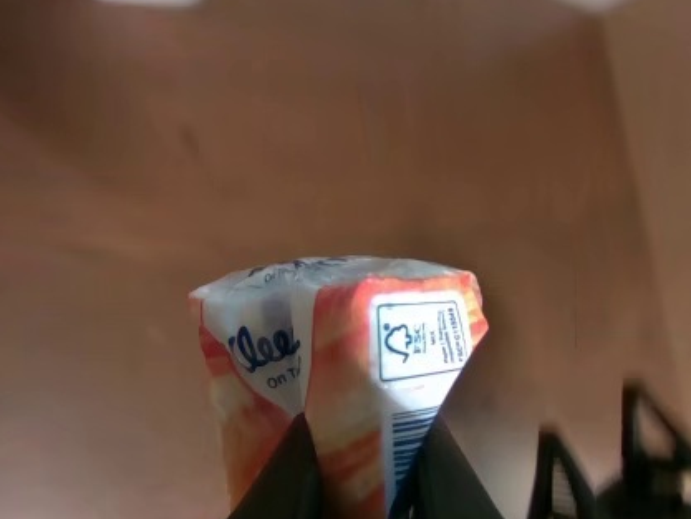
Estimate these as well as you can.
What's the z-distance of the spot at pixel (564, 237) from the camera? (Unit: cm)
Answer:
That's 70.0cm.
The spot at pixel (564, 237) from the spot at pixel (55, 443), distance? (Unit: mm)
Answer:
roughly 609mm
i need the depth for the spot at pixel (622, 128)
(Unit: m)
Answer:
That's 0.849m.
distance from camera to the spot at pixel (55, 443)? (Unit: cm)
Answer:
That's 32.9cm.
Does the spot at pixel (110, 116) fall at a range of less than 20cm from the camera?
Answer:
No
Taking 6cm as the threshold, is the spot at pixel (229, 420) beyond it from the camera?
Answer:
Yes
